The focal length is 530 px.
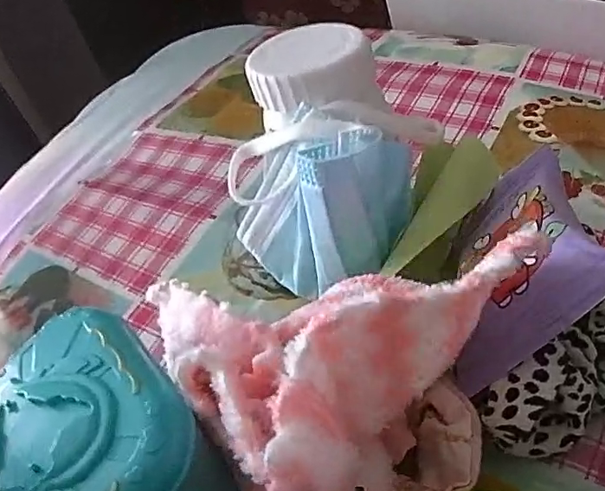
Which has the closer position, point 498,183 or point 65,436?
point 65,436

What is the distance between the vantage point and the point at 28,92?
0.832 meters

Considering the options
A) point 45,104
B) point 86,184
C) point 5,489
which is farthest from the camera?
point 45,104

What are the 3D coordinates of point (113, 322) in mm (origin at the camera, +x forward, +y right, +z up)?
(150, -56, -21)

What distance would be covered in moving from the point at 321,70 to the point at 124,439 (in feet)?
0.477

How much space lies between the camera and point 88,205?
0.349m

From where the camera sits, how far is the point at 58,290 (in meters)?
0.297

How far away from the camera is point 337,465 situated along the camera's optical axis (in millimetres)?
103

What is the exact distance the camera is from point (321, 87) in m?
0.198

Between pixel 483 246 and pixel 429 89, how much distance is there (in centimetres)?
19.3

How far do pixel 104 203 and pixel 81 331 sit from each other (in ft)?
0.710

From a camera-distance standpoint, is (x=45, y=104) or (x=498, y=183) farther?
(x=45, y=104)

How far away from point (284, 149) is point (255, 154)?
1.7 cm

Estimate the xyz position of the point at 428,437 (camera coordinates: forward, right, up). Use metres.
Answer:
(0.148, 0.038, -0.057)

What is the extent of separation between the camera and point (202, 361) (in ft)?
0.416

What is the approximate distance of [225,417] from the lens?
120mm

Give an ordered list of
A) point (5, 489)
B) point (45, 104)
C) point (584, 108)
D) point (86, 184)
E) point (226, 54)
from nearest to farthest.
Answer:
point (5, 489)
point (584, 108)
point (86, 184)
point (226, 54)
point (45, 104)

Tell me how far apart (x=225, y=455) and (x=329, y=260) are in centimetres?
9.7

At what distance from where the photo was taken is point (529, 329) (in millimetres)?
137

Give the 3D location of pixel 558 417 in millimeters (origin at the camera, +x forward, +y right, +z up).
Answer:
(151, 84, -53)

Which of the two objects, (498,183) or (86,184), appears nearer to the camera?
(498,183)

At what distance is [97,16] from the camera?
60.8 cm
